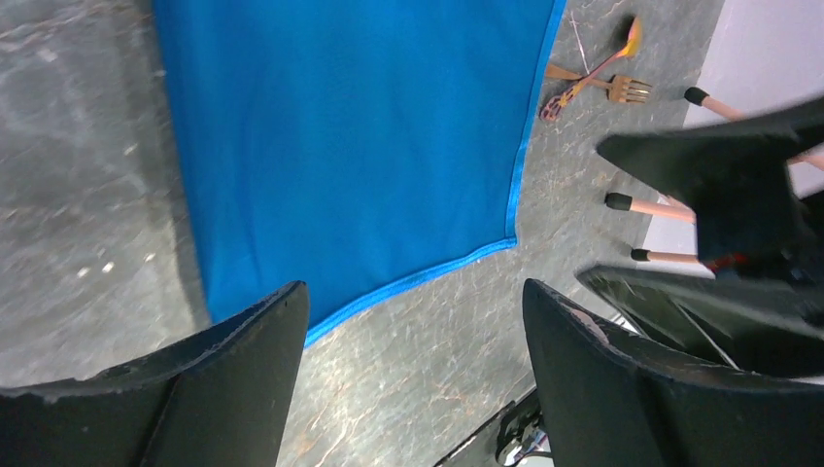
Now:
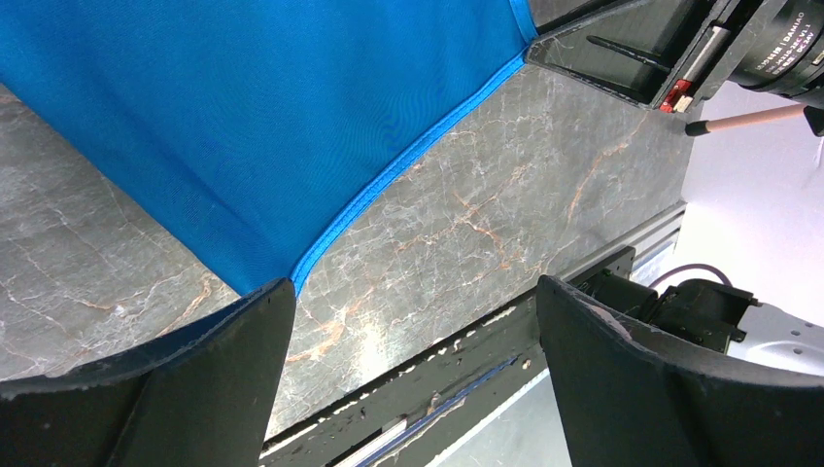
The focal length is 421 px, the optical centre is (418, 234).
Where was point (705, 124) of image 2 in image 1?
[647, 253]
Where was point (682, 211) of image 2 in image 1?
hidden
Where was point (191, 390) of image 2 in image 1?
on the gripper
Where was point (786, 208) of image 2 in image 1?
hidden
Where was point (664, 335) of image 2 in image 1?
on the gripper
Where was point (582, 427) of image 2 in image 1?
on the gripper
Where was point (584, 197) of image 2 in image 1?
hidden
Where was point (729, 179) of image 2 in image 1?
hidden
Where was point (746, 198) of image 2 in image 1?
hidden
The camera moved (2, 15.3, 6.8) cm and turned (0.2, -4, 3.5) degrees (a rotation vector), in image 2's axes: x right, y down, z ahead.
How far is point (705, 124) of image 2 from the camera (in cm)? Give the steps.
In image 1: (647, 253)
Lens distortion: small
With the camera's turn undone = (647, 253) rotated by (-0.2, 4, -3.5) degrees = (687, 240)
Parallax in y = 240 - 124 = 116 px
Pixels from centre = 240 - 234 = 6 px
Depth = (focal length × move down - pixels from centre × move ahead) / parallax = (421 × 15.3 - 6 × 6.8) / 116 = (6441.3 - 40.8) / 116 = 6400.5 / 116 = 55.2 cm
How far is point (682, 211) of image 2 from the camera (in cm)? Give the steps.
In image 1: hidden, so can't triangulate
Depth ≈ 66.8 cm
